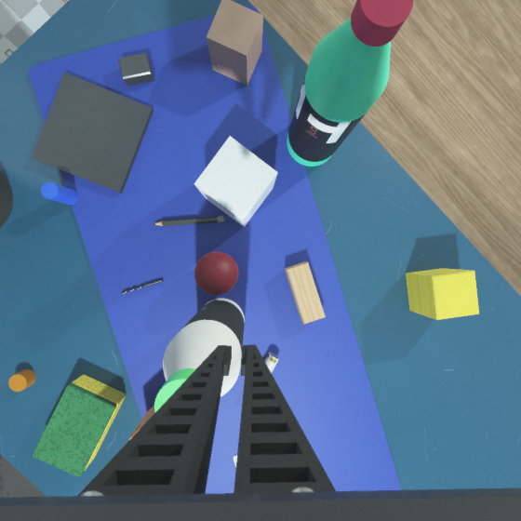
**fingertips—the bottle at column 202, row 343 distance in centimetres?**
6.1 centimetres

**What lateral offset do the fingertips have to make up to be aligned with the bottle at column 344, row 79 in centimetres?**
7.0 centimetres to the right

**Are you pointing at the cube at column 236, row 181 closely enough that the miss is under 4.1 centimetres? True or false?**
false

**Looking at the wrist camera feed, what's the up/down separation between the pencil at column 191, row 220 and the gripper's pointing line in centimetres?**
5.0 centimetres up

**Does the drill bit at column 144, row 286 lie left or right of the jaws?**
left

**Quick one: lateral offset from the jaws to the block at column 304, row 292 in centimetres?**
6.5 centimetres to the right

**The cube at column 236, row 181: how far in front of the fingers, along the direction the hand points in centimetres?**
15.0 centimetres

**Relative to the claw's center line in the wrist camera, how far up or down is the bottle at column 344, row 79 in centimetres?**
15.3 centimetres up

